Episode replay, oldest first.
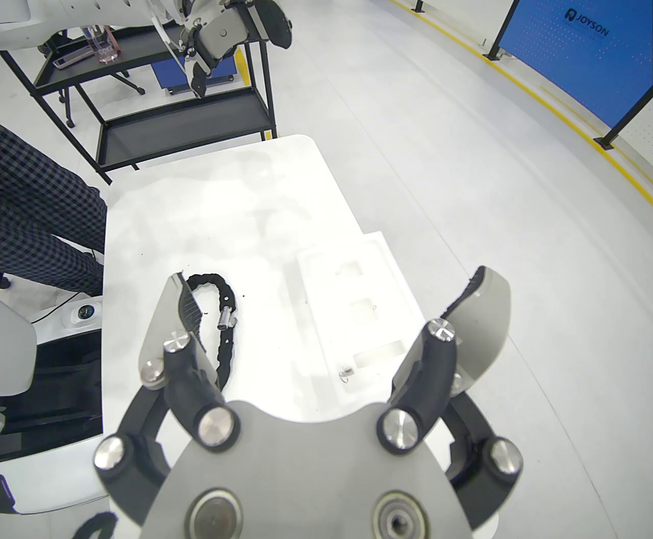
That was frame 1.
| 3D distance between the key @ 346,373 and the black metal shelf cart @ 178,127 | 1.281 metres |
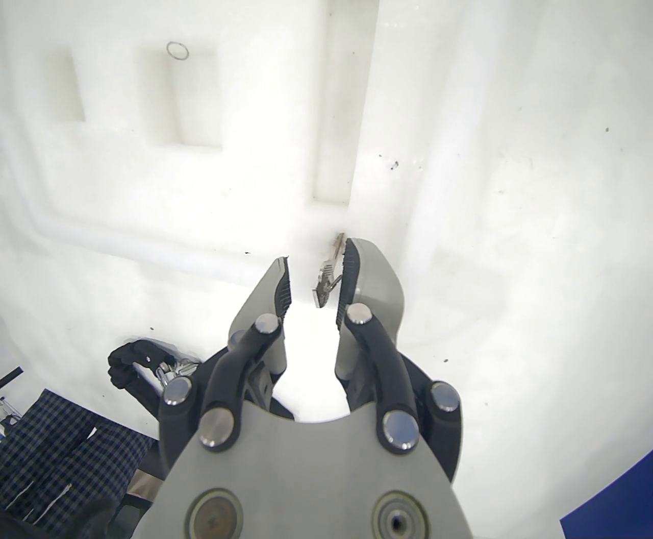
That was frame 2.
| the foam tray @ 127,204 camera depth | 0.164 metres |
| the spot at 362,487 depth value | 0.050 metres |
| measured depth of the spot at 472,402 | 0.214 metres |
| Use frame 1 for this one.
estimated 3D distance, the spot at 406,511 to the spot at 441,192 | 1.644 metres |
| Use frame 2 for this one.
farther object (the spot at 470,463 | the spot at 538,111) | The spot at 470,463 |
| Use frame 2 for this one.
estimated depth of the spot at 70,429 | 0.635 metres |
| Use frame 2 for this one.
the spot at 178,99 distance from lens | 0.131 metres |
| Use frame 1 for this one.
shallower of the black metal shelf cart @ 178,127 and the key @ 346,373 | The key |
